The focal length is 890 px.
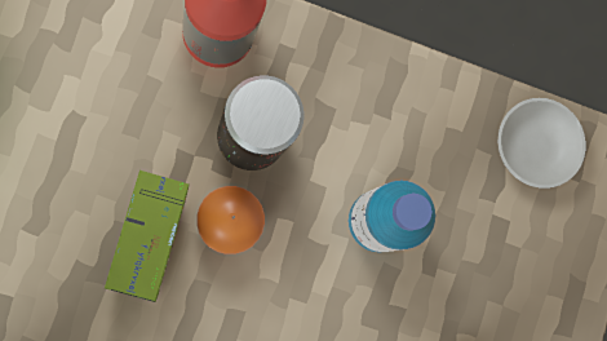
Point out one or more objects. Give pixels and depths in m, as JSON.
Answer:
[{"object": "can", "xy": [260, 123], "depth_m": 0.732}, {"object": "bottle", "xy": [391, 217], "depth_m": 0.754}]

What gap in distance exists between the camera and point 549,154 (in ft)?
2.928

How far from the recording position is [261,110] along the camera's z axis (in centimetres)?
73.3

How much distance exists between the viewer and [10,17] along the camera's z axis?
32.75 inches

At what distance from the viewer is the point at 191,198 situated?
0.837 m

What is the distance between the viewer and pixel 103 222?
0.822 meters

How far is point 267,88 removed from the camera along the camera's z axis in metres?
0.736

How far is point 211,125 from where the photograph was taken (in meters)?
0.849
